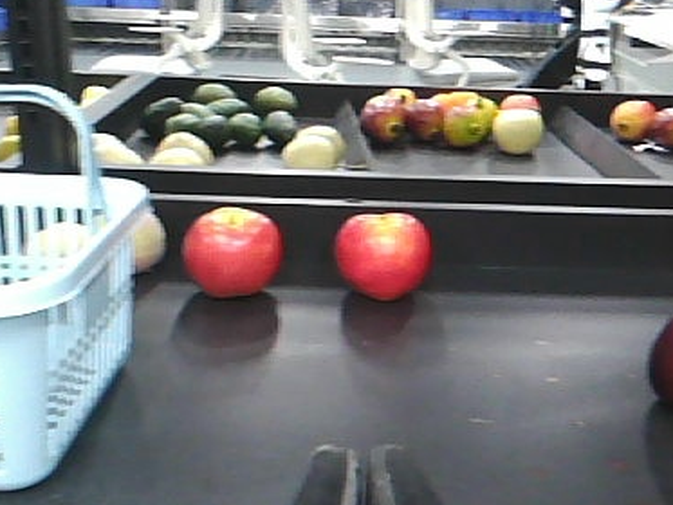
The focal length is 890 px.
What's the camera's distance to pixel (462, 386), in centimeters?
74.5 centimeters.
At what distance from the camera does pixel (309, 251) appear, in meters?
1.026 meters.
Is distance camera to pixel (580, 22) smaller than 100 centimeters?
No.
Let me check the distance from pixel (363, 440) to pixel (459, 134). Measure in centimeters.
97.6 centimeters.
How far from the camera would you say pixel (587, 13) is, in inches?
93.5 inches.
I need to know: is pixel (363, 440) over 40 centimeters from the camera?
Yes.
